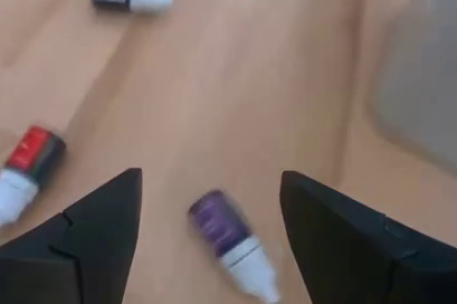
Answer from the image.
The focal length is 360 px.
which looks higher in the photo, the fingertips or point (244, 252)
the fingertips
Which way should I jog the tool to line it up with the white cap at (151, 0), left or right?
left
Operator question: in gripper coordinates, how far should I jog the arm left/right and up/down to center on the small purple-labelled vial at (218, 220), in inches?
0.1 right, 1.4 down
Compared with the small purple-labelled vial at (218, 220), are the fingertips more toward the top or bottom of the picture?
top
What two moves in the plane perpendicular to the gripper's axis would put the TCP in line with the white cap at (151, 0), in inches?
1.2 left, 1.8 up
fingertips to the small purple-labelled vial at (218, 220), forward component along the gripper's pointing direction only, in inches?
1.1
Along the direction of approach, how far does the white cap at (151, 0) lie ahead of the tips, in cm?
13.5
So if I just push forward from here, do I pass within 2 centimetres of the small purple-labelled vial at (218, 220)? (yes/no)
no
